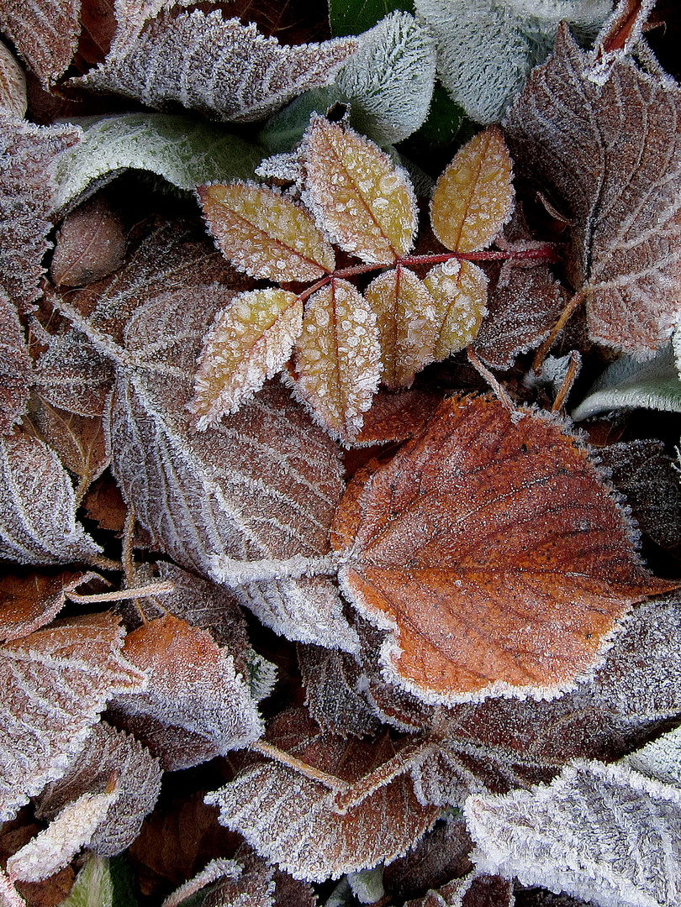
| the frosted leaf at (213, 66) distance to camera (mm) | 229 |
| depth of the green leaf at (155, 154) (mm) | 234 |
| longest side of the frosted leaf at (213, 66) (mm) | 58 |
